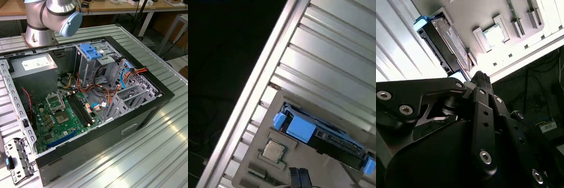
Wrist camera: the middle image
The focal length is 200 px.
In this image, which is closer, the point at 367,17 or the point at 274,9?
the point at 367,17

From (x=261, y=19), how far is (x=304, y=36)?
898 mm

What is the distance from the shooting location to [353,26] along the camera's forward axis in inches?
14.02

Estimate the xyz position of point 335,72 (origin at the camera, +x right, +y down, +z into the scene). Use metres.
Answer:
(0.100, -0.039, 0.361)

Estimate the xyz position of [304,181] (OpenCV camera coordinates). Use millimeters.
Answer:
(15, 59, 128)

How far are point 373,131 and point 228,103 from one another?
0.98 meters

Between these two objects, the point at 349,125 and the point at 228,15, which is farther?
the point at 228,15

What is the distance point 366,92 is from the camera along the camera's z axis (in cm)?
36.1

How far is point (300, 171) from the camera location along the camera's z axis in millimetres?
146

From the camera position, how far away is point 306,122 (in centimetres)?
20.7

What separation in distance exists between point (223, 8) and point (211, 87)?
1.548 ft

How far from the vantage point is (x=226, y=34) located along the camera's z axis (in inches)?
46.53

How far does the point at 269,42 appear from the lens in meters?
0.36

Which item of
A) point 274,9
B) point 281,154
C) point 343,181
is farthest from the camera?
point 274,9

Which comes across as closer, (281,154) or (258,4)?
(281,154)

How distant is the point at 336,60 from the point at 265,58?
13.1 cm

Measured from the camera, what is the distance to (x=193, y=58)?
3.910 feet

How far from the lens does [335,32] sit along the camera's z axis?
35.8 cm

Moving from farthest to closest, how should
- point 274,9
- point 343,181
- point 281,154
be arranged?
point 274,9 > point 281,154 > point 343,181

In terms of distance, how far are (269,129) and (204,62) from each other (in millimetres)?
986

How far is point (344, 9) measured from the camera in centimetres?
35.5

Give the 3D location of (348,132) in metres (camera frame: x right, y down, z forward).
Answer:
(0.125, 0.073, 0.361)

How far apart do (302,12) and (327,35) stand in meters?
0.06
